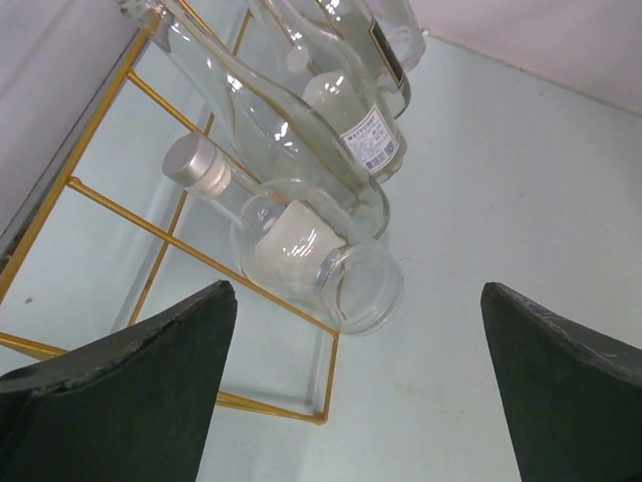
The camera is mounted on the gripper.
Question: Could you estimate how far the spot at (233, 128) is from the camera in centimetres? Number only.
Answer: 34.2

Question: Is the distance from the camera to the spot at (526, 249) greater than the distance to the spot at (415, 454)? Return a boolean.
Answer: True

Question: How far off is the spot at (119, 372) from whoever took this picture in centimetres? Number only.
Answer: 8.4

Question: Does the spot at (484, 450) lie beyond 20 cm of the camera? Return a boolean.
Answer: True

